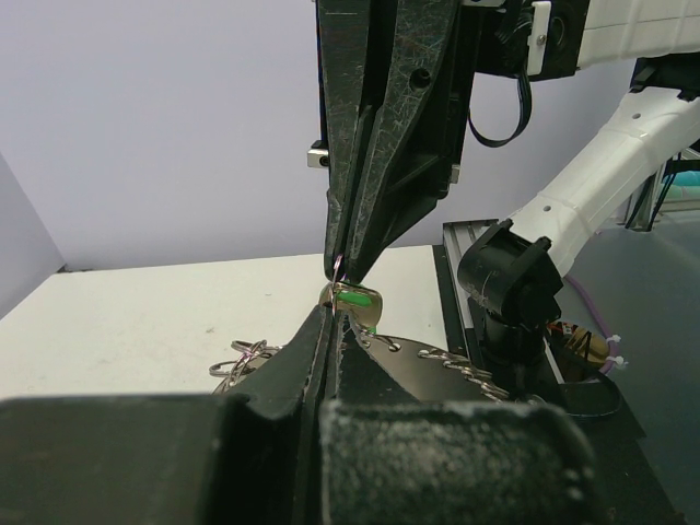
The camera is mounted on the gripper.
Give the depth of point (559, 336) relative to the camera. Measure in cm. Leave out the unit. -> 49.6
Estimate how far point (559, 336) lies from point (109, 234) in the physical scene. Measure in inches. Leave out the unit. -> 30.2
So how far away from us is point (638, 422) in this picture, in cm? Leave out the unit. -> 39.5
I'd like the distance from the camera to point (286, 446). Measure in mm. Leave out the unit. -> 48
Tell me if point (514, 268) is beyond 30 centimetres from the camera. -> yes
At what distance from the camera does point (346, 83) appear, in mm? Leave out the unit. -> 168
